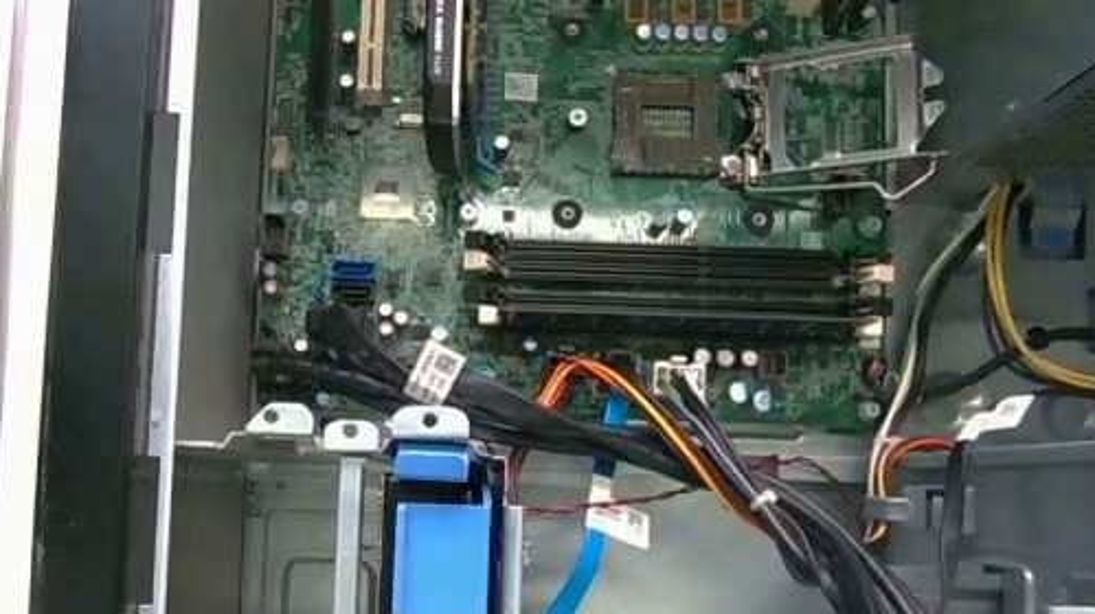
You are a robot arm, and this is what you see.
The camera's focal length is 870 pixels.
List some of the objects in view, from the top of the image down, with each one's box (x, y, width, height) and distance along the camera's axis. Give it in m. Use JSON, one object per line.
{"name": "silver metal bracket", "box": [722, 35, 224, 165], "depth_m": 0.336}
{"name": "silver metal bracket", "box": [246, 403, 70, 33], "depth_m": 0.198}
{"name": "silver metal bracket", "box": [388, 406, 82, 37], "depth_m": 0.195}
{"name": "silver metal bracket", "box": [323, 419, 61, 35], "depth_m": 0.196}
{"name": "blue plastic latch", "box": [393, 443, 79, 42], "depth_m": 0.192}

